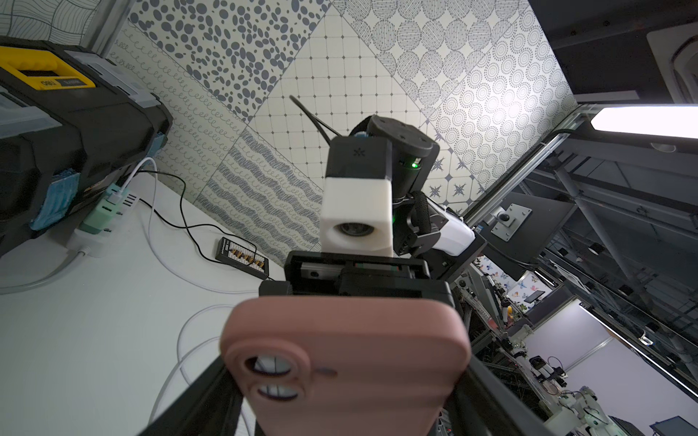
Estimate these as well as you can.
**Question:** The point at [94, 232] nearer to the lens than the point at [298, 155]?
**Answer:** yes

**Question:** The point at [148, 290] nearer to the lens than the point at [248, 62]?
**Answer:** yes

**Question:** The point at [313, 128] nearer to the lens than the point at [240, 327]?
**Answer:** no

